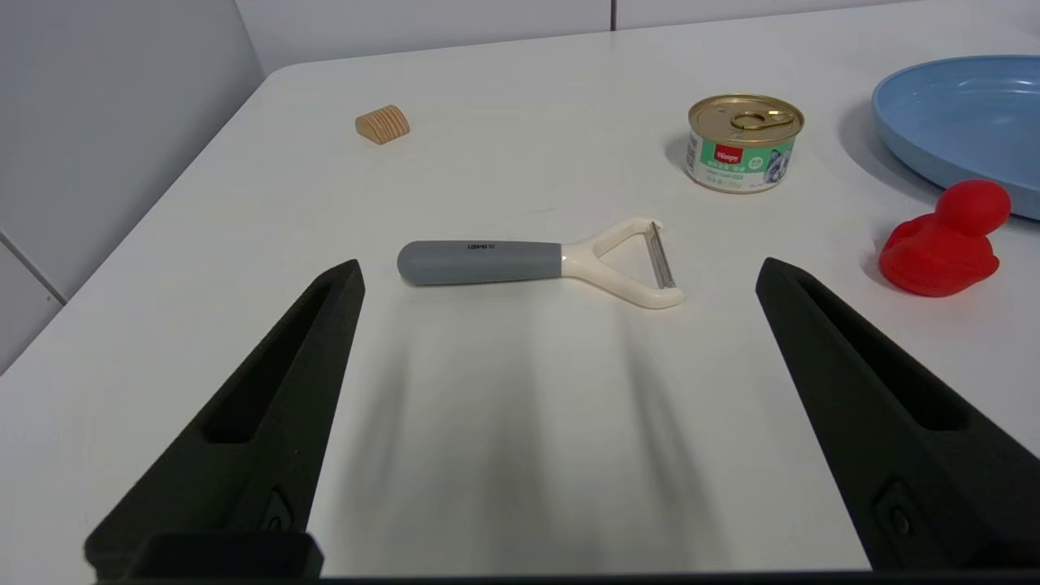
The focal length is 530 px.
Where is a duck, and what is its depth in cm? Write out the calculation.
Position in the image: (943, 244)
Opposite edges: (930, 214), (980, 281)
Apparent span = √((980 - 930)² + (281 - 214)²) = 84 px
Physical span ≈ 3.6 cm
Distance = focal length × physical span / apparent span = 530 × 3.6 / 84 = 22.7 cm
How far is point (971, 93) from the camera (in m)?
0.364
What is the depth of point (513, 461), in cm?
20.0
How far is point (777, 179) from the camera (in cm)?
31.6
